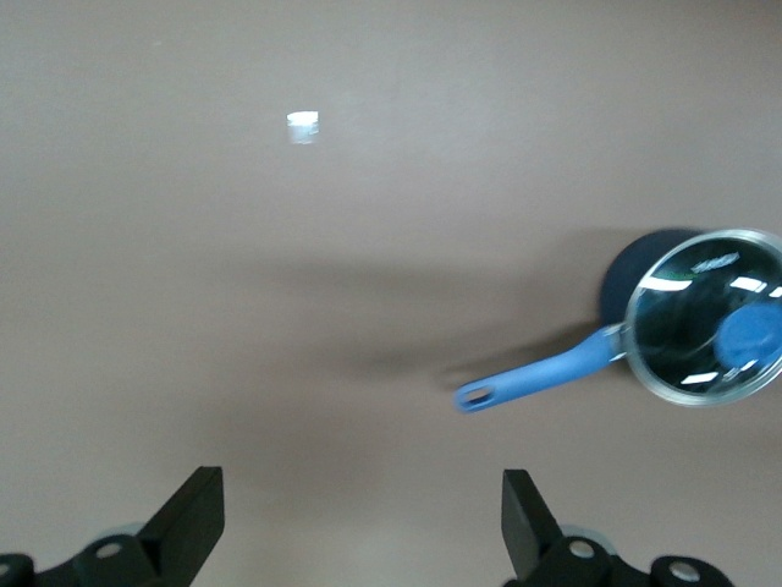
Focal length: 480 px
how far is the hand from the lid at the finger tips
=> 405 mm, roughly.
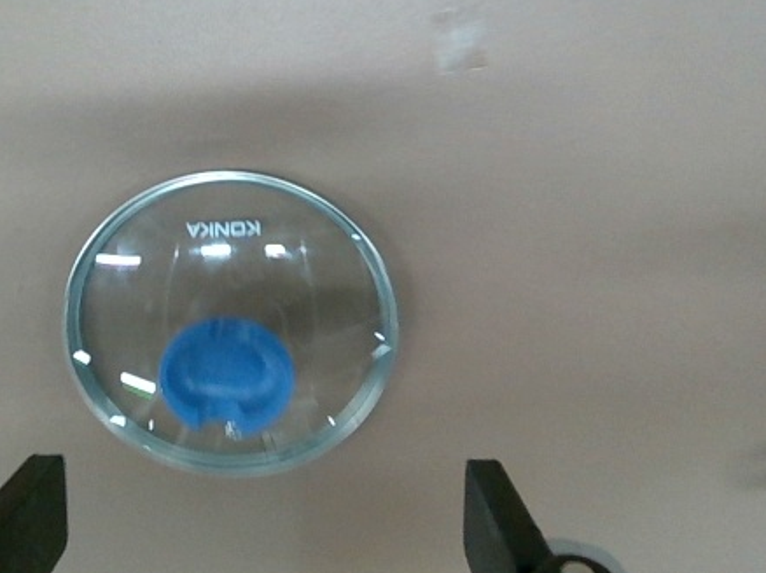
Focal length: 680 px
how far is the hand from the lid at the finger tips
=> 197 mm, roughly.
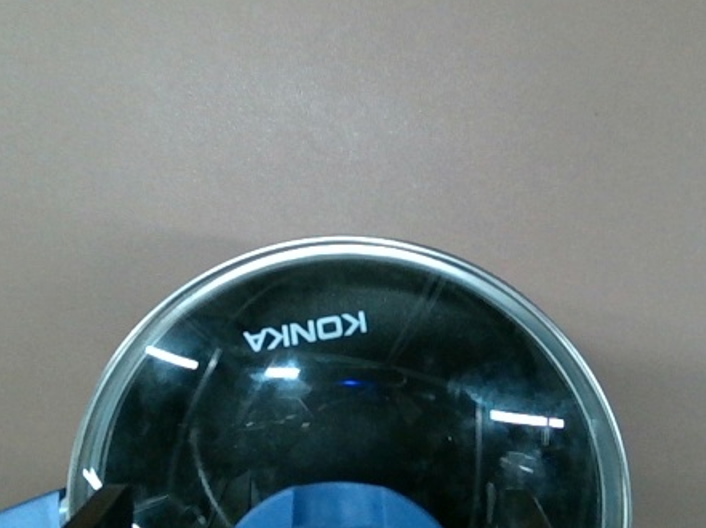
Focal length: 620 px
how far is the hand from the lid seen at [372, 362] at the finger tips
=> 41 mm, roughly.
